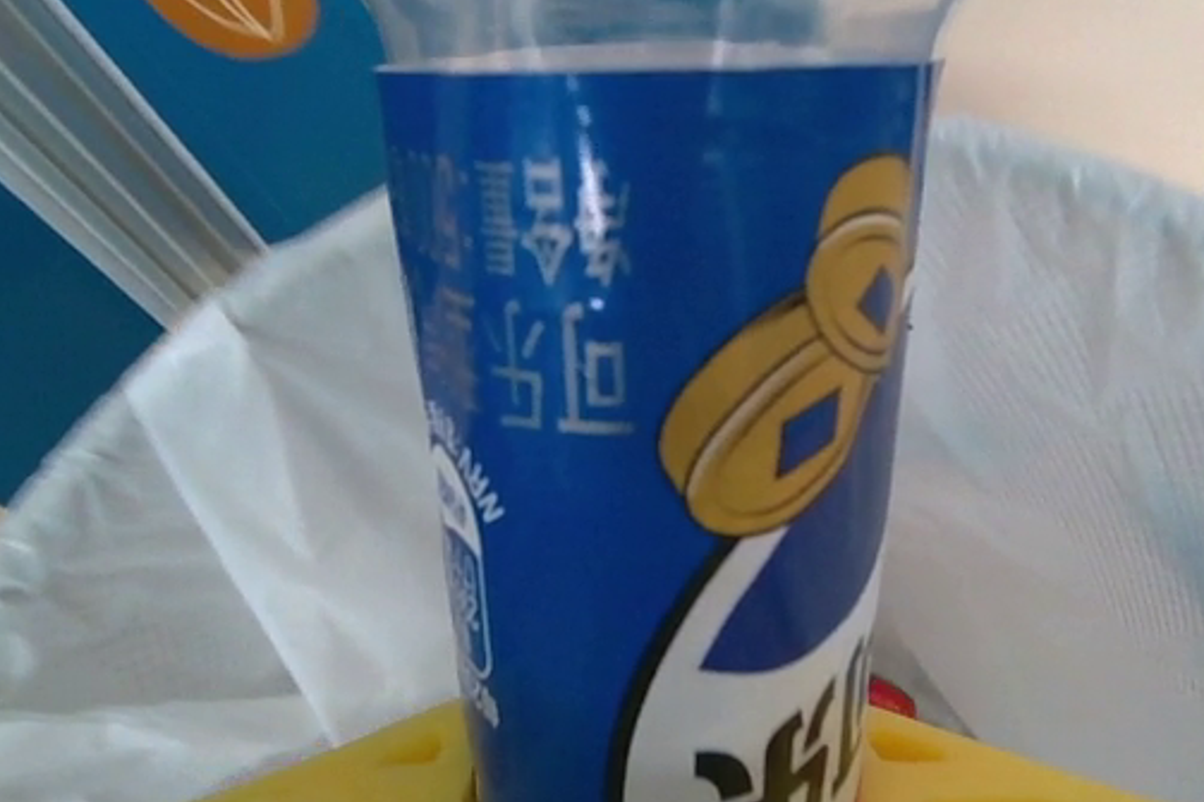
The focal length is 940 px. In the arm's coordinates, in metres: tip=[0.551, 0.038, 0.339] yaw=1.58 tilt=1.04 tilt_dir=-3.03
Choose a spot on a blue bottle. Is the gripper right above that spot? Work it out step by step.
Blue bottle: pixel (647, 427)
Going straight down, the gripper lands at: (663, 750)
Offset right in the picture ≈ 0.010 m
Offset up in the picture ≈ 0.003 m
Picture right, in the arm's axes = (cos(yaw), sin(yaw)) = (cos(1.58), sin(1.58)) = (-0.009, 1.000)
Picture up, in the arm's axes = (-sin(yaw), cos(yaw)) = (-1.000, -0.009)
Move = offset right × picture right + offset up × picture up = 0.010 × (-0.009, 1.000) + 0.003 × (-1.000, -0.009) = (-0.003, 0.010) m
Goal = tip + move = (0.551, 0.038) + (-0.003, 0.010) = (0.548, 0.048) m
Distance to move = √((-0.003)² + 0.010²) = 0.010 m
Lined up (within 0.02 m)? 0.010 < 0.02, so yes
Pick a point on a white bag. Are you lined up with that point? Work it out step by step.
White bag: pixel (1147, 427)
Going straight down, the gripper lands at: (663, 750)
Offset right in the picture ≈ 0.085 m
Offset up in the picture ≈ 0.076 m
Picture right, in the arm's axes = (cos(yaw), sin(yaw)) = (cos(1.58), sin(1.58)) = (-0.009, 1.000)
Picture up, in the arm's axes = (-sin(yaw), cos(yaw)) = (-1.000, -0.009)
Move = offset right × picture right + offset up × picture up = 0.085 × (-0.009, 1.000) + 0.076 × (-1.000, -0.009) = (-0.077, 0.084) m
Goal = tip + move = (0.551, 0.038) + (-0.077, 0.084) = (0.474, 0.122) m
Distance to move = √((-0.077)² + 0.084²) = 0.114 m
Lined up (within 0.02 m)? 0.114 ≥ 0.02, so no
